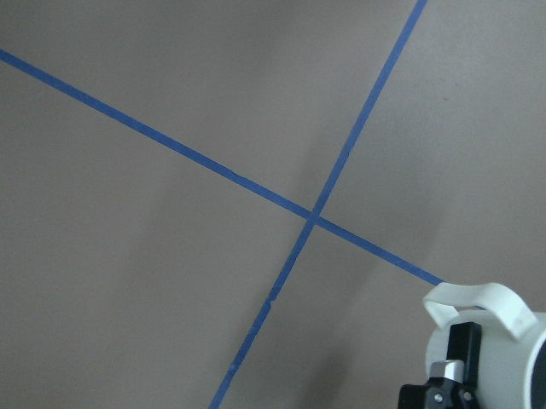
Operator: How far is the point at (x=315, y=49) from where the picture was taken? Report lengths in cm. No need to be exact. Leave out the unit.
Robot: 43
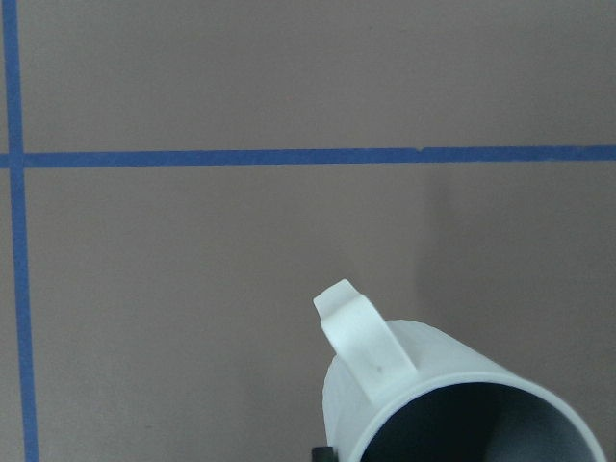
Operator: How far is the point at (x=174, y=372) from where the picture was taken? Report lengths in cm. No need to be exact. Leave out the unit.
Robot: 30
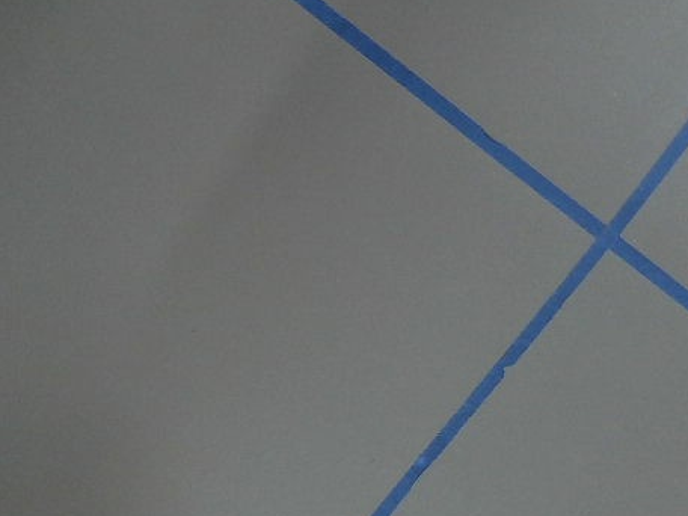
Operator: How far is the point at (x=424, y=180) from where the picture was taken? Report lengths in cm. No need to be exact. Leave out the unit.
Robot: 43
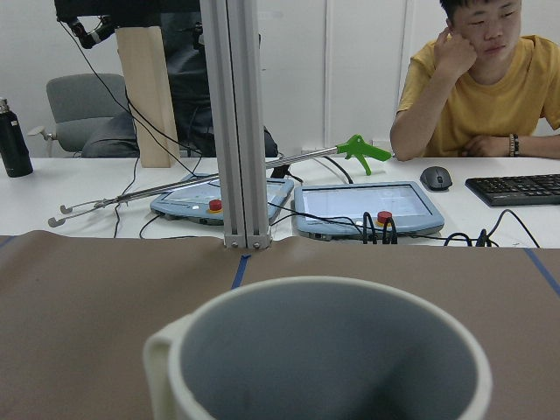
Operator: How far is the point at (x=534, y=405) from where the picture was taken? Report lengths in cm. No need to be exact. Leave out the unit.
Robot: 35
